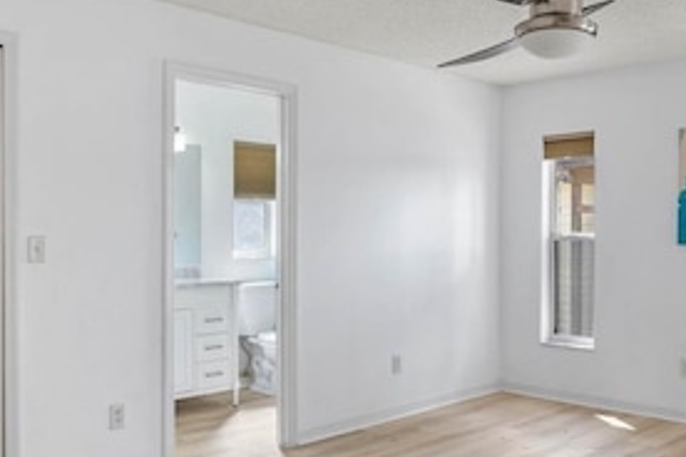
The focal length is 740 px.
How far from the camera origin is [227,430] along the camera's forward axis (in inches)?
197

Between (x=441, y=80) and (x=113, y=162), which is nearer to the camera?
(x=113, y=162)

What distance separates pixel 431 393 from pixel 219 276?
214 cm

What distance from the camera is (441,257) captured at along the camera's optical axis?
5569 millimetres

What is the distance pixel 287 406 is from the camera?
182 inches

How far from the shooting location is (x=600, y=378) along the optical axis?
5.31 meters

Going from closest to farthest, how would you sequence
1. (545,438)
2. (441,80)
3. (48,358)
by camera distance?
(48,358)
(545,438)
(441,80)

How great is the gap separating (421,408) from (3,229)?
3053 mm

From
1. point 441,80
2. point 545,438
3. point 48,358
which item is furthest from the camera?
point 441,80

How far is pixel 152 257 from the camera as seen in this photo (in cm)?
400

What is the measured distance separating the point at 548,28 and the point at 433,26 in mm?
1593

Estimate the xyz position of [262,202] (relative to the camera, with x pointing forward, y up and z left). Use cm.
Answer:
(687, 23, 70)

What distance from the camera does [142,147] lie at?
13.0 ft

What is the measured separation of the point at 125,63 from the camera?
3.94 metres

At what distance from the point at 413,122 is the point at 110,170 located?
7.56 ft

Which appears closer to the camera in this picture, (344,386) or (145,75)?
(145,75)

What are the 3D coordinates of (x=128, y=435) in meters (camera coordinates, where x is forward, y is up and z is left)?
(3.91, -1.05, 1.07)

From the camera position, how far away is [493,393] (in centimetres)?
586

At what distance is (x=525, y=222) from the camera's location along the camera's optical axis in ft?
19.3

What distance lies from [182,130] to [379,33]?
239 centimetres

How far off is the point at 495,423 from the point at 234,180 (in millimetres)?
3093

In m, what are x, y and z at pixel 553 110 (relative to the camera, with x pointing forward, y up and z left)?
(5.66, 0.92, -1.65)

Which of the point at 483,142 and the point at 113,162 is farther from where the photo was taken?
the point at 483,142
